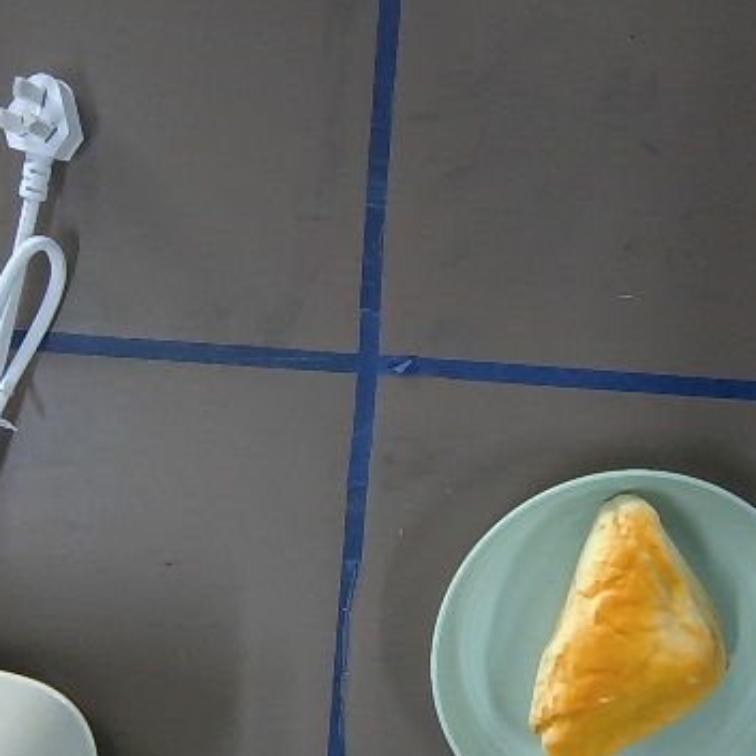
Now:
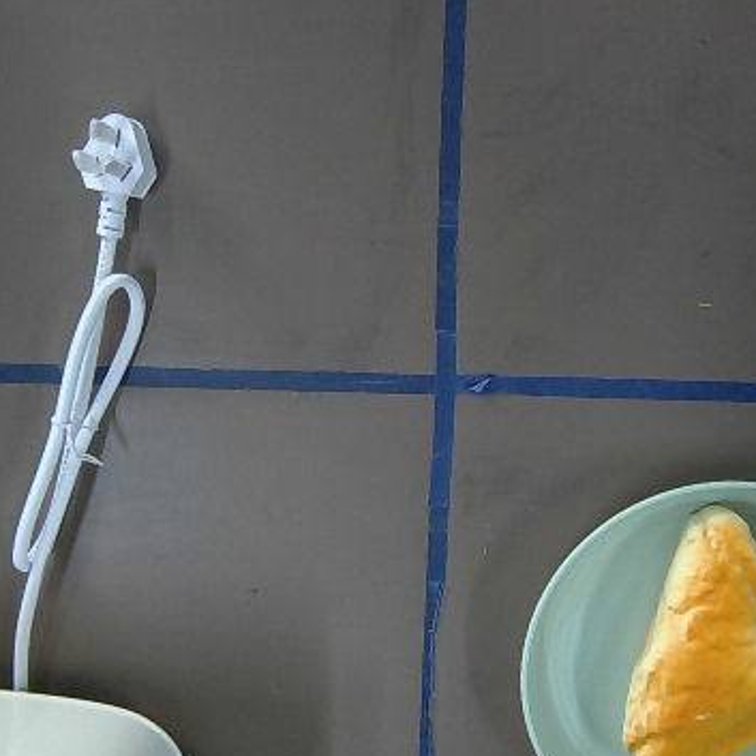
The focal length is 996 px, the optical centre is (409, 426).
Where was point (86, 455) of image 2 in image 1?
[0, 419]
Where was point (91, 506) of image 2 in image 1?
[4, 472]
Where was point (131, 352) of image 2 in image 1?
[51, 317]
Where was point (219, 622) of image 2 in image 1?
[132, 594]
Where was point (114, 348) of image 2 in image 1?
[33, 312]
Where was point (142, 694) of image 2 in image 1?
[51, 665]
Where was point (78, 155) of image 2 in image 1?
[1, 113]
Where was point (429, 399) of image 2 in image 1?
[351, 378]
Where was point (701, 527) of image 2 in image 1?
[612, 514]
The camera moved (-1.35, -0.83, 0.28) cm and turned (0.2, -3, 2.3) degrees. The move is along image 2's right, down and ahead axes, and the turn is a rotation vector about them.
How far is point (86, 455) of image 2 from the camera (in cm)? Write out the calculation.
Match in image 1: (0, 419)
Lens distortion: small
Without the rotation = (0, 419) rotated by (-0.2, 3, -2.3) degrees = (60, 438)
Parallax in x = 60 − 86 = -26 px
Pixels from centre = 60 − 409 = -349 px
Depth = (focal length × move right − pixels from centre × move ahead) / parallax = (996 × (-1.35) − (-349) × 0.28) / (-26) = (-1344.6 − (-97.72)) / (-26) = -1246.88 / (-26) = 48.0 cm
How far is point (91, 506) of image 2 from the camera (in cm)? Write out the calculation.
Match in image 1: (4, 472)
Lens distortion: small
Without the rotation = (4, 472) rotated by (-0.2, 3, -2.3) degrees = (66, 489)
Parallax in x = 66 − 91 = -25 px
Pixels from centre = 66 − 409 = -343 px
Depth = (focal length × move right − pixels from centre × move ahead) / parallax = (996 × (-1.35) − (-343) × 0.28) / (-25) = (-1344.6 − (-96.04)) / (-25) = -1248.56 / (-25) = 49.9 cm
